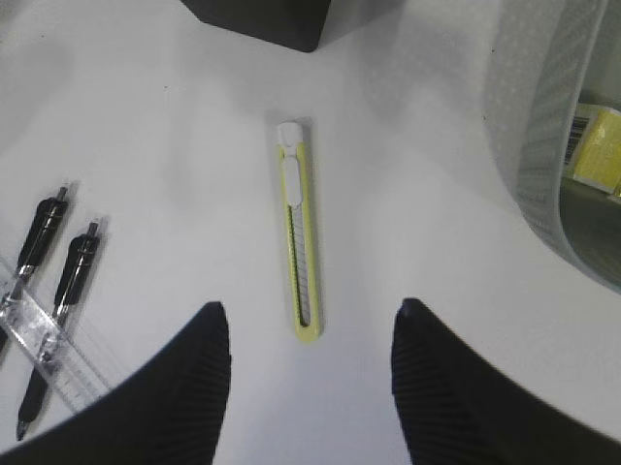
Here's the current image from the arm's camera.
At what distance from the camera does the surface at (303, 363) appear in cm? Number only.

28.5

Estimate how far from the lens the surface at (343, 249) is. Report lengths in cm. Number only.

27.8

Find the distance between the surface at (151, 37) and the camera. Report lengths in cm. Number only.

28.6

So how far away from us is the surface at (148, 80) in this picture in cm? Number only.

28.8

Is the separation between the surface at (317, 382) and the camera under 20 cm?

No

Taking depth into account, what's the distance between the surface at (317, 382) and the surface at (148, 80) in cm? Number only.

20.7

Measure how far the surface at (203, 91) and the surface at (343, 249) are from each other. Report lengths in cm. Number only.

12.5

I'd like the distance from the camera to the surface at (203, 91). Report lengths in cm. Number only.

28.4

